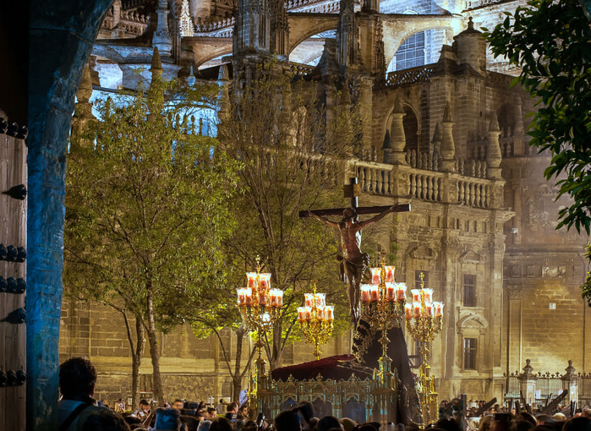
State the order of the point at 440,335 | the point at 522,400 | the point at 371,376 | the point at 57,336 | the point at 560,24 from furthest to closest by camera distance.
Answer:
1. the point at 440,335
2. the point at 522,400
3. the point at 371,376
4. the point at 560,24
5. the point at 57,336

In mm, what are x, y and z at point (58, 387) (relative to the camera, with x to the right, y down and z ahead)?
(-1263, 918, 6009)

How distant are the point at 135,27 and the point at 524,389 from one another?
33444mm

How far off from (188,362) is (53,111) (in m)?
26.1

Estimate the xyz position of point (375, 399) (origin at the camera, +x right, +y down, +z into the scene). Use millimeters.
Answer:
(1040, 2384, 14759)

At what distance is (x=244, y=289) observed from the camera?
1731 cm

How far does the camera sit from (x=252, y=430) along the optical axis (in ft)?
35.2

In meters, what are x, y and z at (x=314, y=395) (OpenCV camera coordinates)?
(0.25, 2.32, 14.65)

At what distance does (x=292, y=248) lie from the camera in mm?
26144

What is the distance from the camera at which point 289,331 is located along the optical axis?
2556 centimetres

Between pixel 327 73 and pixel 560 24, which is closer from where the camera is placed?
pixel 560 24

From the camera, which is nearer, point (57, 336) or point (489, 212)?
point (57, 336)

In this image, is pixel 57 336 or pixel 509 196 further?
pixel 509 196

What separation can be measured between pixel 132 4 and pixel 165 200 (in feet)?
168

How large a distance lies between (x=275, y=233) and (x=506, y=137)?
19.6 m

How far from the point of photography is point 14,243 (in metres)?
5.46

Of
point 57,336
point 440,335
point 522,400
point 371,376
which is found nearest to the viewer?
point 57,336

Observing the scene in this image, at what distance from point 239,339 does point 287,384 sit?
1185 cm

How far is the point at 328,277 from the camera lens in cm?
2701

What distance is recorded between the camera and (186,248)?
23008mm

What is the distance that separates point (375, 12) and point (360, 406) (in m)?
33.1

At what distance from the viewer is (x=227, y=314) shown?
26303mm

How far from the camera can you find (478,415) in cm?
2656
